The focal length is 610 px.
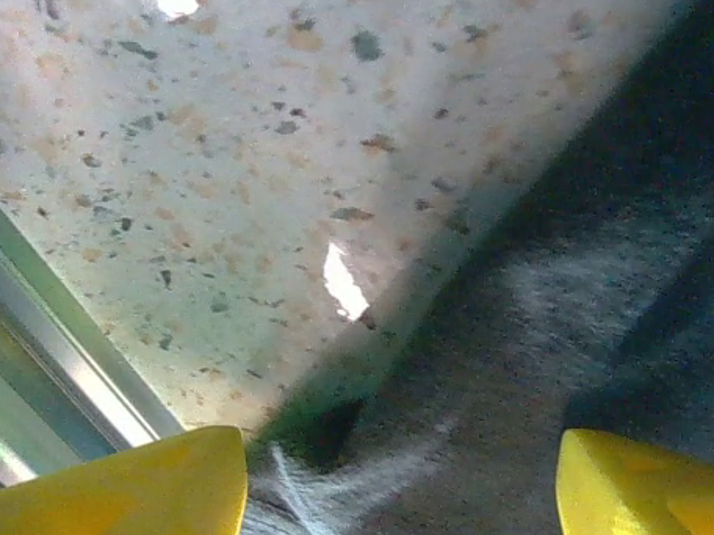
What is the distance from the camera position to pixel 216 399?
0.109m

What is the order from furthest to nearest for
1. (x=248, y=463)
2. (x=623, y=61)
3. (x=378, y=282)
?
(x=248, y=463)
(x=378, y=282)
(x=623, y=61)

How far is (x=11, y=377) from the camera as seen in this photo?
0.121 metres

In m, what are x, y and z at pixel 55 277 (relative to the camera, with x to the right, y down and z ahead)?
(-0.047, 0.001, 0.098)

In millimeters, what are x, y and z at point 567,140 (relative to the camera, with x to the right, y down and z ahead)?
(27, -17, 77)

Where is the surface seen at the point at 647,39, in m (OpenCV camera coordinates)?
(0.035, -0.027, 0.069)

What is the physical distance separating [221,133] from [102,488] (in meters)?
0.046

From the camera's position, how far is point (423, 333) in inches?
3.69

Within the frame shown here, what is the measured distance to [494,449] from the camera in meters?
0.098

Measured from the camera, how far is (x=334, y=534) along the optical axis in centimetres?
11.2

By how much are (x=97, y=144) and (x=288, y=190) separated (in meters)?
0.027

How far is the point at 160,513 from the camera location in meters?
0.068

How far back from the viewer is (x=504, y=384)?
91mm

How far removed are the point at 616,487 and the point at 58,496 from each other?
6.5cm

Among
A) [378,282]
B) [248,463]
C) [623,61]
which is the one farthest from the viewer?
[248,463]

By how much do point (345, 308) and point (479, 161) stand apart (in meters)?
0.031

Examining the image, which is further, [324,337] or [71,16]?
[324,337]

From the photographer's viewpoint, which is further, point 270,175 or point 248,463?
point 248,463

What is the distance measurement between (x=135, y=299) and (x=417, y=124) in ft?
0.173

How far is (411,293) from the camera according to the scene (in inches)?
3.63

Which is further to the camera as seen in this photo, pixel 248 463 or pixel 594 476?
pixel 248 463

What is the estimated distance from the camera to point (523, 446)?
0.320 feet

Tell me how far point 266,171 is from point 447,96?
0.027m
